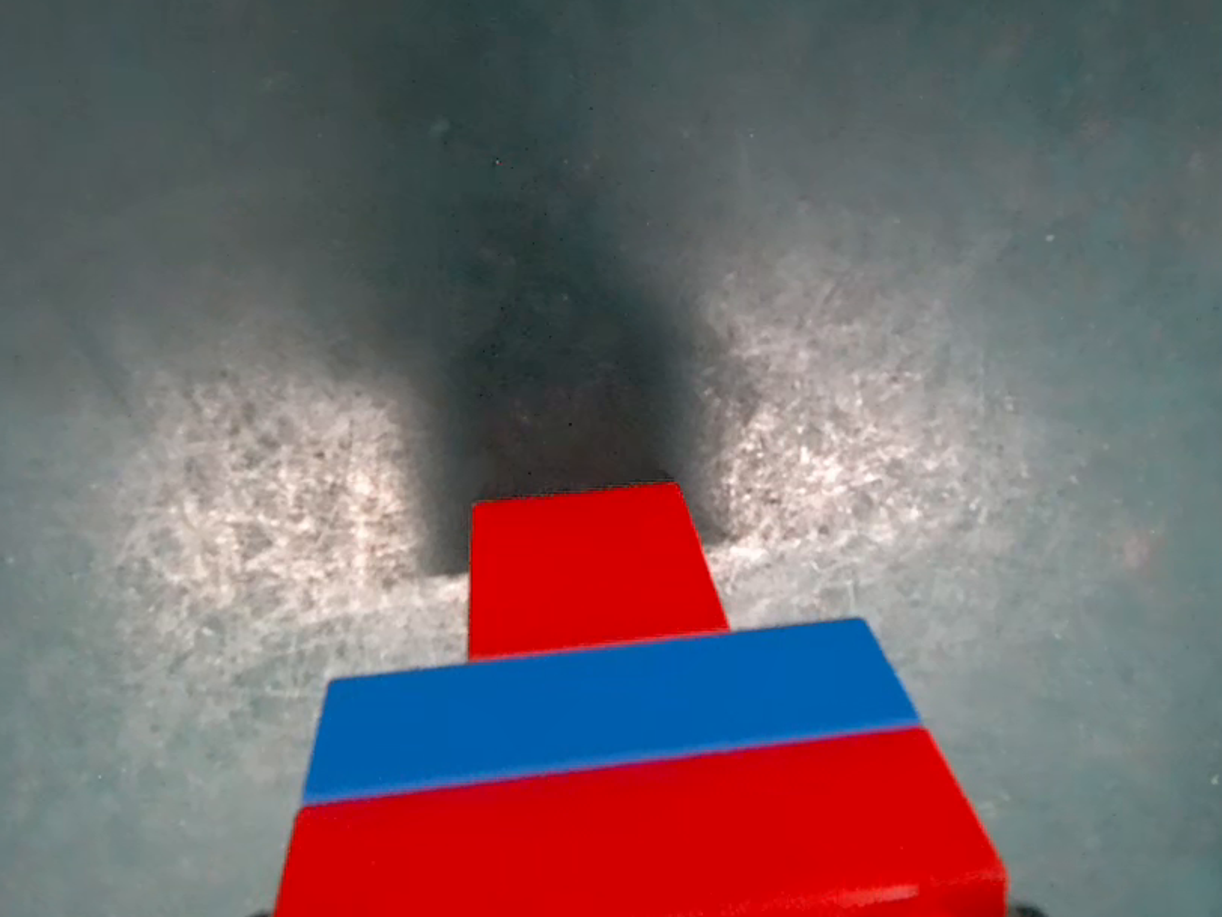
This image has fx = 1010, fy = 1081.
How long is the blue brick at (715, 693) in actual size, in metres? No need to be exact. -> 0.06 m
